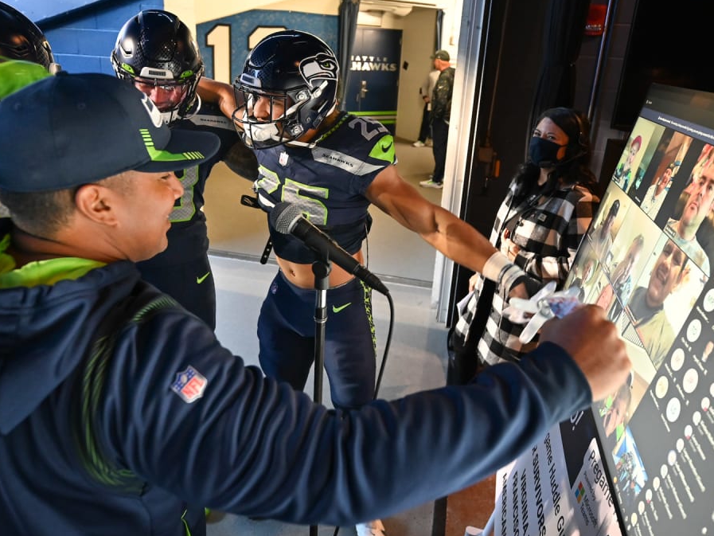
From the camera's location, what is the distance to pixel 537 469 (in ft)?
4.48

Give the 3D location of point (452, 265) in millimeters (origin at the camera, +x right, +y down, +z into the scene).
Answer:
(669, -17, 3790)

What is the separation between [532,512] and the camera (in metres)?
1.27

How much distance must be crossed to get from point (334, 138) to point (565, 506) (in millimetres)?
1428

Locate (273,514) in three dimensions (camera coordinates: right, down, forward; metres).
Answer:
(-0.12, 0.36, 0.78)

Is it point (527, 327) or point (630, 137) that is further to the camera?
point (630, 137)

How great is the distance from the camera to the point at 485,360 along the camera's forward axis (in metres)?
2.44

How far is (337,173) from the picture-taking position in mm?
2006

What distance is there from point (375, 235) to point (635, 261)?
4.82m

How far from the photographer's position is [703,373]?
0.74 meters

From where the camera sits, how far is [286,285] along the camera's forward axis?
7.37 ft

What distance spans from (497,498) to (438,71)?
28.8ft

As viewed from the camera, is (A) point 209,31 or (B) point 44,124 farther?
(A) point 209,31

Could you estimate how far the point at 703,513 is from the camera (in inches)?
26.3

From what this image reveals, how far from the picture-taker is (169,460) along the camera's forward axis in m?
0.75

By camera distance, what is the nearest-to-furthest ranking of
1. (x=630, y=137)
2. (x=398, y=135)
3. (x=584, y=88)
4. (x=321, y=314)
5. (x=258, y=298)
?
(x=630, y=137) < (x=321, y=314) < (x=584, y=88) < (x=258, y=298) < (x=398, y=135)

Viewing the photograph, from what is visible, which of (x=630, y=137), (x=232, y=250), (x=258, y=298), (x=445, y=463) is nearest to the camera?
(x=445, y=463)

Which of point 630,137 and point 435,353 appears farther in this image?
point 435,353

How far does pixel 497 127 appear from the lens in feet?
11.0

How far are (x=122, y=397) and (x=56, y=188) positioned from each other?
348mm

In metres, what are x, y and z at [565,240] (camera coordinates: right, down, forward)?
(0.84, -0.11, 2.19)

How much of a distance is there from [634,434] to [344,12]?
10838mm

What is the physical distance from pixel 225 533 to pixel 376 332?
1.91 meters
